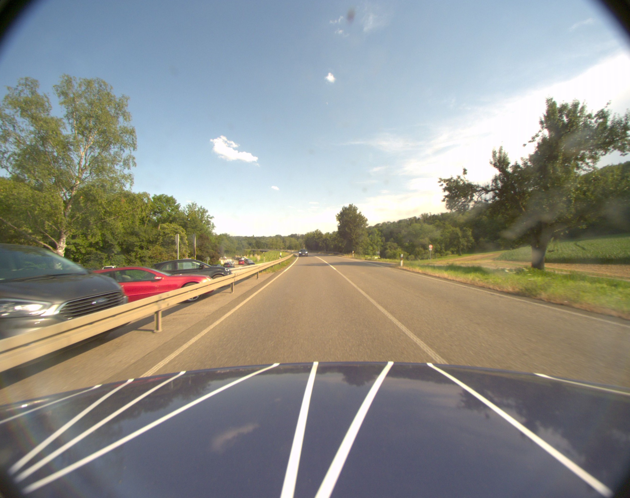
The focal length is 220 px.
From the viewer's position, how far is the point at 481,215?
1756 centimetres

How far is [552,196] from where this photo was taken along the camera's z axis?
13.9 meters

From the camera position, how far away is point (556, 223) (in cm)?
1506

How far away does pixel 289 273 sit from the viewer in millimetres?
15227

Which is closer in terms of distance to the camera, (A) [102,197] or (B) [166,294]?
(B) [166,294]

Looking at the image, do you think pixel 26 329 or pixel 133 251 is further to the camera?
pixel 133 251

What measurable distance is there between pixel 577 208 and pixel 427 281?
12794mm

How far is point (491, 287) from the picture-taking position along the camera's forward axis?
813 cm

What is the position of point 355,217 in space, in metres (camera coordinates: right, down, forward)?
(7.77, -6.75, 43.68)

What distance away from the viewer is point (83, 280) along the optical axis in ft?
13.2

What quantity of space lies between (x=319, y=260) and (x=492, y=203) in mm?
19121

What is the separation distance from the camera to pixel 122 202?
1499 centimetres

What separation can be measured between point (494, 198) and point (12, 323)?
25.1 meters

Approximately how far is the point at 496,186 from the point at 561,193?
691 centimetres

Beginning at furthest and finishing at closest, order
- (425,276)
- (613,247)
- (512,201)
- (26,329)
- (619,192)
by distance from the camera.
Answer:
1. (613,247)
2. (512,201)
3. (619,192)
4. (425,276)
5. (26,329)

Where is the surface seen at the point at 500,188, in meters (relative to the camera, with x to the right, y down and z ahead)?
(14.11, -4.83, 16.94)

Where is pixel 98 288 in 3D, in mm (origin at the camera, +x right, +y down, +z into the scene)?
(-3816, 654, 3881)

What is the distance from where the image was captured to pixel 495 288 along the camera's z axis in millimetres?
8173

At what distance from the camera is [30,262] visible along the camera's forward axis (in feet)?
12.9

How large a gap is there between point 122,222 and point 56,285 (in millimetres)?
16402

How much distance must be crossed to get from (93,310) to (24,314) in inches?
27.2

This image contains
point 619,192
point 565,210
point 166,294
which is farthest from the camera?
point 565,210

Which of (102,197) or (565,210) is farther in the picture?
(565,210)
